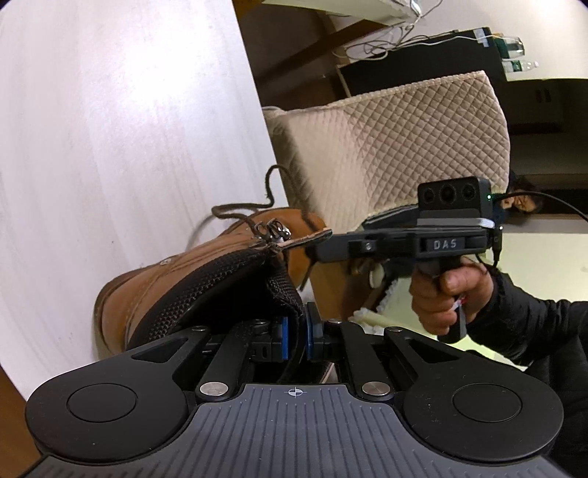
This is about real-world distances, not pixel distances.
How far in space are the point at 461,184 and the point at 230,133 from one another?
0.851 feet

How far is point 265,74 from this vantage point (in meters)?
1.13

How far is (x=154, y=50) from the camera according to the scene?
20.7 centimetres

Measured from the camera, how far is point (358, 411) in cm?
5.1

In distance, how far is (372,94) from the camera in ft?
2.56

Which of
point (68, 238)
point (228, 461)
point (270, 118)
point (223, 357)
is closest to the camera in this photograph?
point (228, 461)

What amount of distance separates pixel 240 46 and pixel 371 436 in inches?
15.20

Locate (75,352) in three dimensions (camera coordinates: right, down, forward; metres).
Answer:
(-0.196, 0.099, 0.173)

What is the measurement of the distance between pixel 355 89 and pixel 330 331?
1483 millimetres

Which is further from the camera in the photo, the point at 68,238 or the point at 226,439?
the point at 68,238

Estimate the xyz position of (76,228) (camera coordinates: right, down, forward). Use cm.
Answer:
(-18.6, -1.2, 18.0)

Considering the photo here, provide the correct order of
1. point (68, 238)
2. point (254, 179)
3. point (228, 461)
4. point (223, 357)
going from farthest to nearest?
point (254, 179) > point (68, 238) > point (223, 357) > point (228, 461)

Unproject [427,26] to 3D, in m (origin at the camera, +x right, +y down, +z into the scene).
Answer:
(0.635, -1.027, 0.893)

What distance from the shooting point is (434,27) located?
34.59 inches

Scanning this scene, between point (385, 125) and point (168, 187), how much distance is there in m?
0.79

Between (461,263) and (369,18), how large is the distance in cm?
92.7

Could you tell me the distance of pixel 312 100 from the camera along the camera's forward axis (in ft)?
4.44

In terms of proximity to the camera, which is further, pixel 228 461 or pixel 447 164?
pixel 447 164

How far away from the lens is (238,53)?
284 mm

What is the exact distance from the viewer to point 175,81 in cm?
23.3

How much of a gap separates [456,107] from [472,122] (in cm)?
6.9

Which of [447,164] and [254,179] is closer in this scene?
[254,179]

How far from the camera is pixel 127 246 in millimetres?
219
